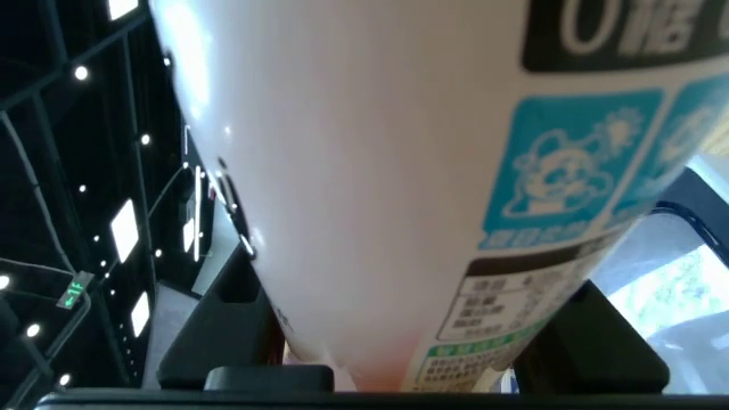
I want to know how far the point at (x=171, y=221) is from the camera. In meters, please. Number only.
3.65

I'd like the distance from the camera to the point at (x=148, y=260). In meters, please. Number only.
3.34

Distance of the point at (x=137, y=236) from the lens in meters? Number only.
3.21

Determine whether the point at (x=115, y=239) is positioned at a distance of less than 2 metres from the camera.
no

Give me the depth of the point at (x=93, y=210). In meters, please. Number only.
2.85

